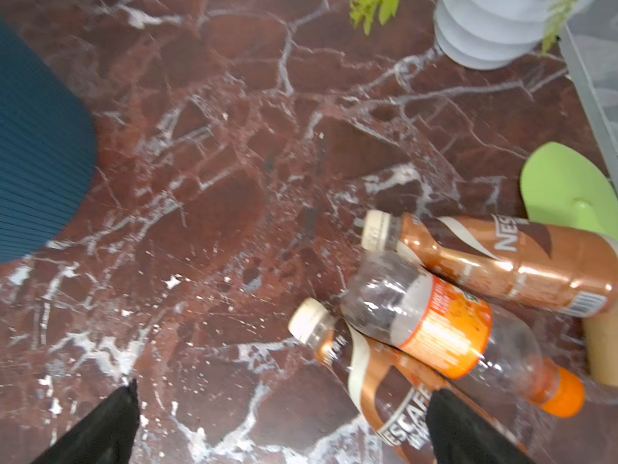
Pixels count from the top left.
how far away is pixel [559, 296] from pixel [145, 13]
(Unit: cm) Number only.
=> 47.0
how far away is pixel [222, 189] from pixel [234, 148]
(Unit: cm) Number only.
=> 4.2
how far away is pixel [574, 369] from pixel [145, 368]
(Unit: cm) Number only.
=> 35.5
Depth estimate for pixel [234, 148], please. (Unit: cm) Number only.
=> 29.6
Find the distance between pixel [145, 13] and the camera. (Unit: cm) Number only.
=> 33.1
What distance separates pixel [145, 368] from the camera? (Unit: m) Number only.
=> 0.250
